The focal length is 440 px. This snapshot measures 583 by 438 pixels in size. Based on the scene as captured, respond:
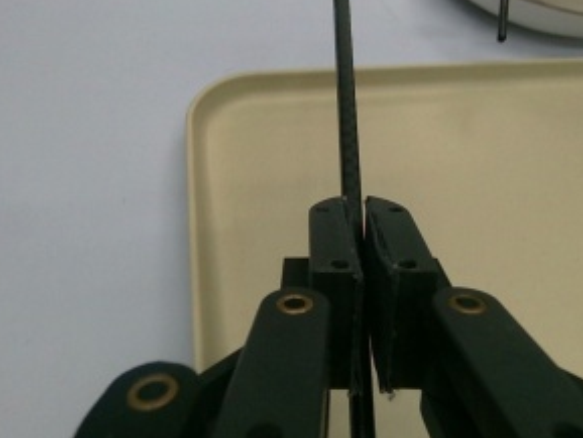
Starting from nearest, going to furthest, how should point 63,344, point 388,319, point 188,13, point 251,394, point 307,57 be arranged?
point 251,394, point 388,319, point 63,344, point 307,57, point 188,13

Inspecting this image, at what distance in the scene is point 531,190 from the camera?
19.6 cm

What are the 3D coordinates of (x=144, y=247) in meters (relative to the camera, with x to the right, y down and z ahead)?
(-0.056, 0.011, 0.170)

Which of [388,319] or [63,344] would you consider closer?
[388,319]

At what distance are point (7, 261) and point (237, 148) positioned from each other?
0.327ft

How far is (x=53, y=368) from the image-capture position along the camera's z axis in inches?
5.57

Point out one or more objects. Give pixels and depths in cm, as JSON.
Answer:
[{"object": "black chopstick", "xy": [345, 79], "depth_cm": 13.1}]

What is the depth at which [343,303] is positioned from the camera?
78mm

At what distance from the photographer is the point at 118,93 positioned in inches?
8.86

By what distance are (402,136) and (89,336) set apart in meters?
0.159

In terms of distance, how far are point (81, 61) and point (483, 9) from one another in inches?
10.67

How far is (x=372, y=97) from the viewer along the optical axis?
0.756 ft

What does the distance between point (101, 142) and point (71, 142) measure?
13 mm

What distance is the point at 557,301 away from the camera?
16.3 centimetres

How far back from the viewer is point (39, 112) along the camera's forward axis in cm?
21.3

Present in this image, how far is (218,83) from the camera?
211 mm

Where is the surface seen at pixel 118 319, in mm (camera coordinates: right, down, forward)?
(-59, 34, 152)

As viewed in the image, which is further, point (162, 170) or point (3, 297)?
point (162, 170)
